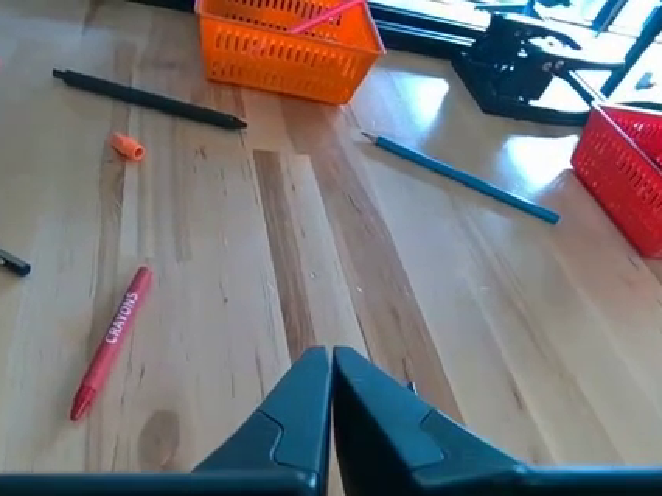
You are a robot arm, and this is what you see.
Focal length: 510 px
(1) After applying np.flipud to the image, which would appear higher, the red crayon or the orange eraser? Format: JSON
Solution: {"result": "the red crayon"}
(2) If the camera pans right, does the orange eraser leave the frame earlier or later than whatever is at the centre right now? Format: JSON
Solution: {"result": "earlier"}
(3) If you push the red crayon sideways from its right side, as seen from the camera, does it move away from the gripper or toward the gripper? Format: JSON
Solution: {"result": "away from the gripper"}
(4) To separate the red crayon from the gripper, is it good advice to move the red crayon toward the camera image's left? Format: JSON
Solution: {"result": "yes"}
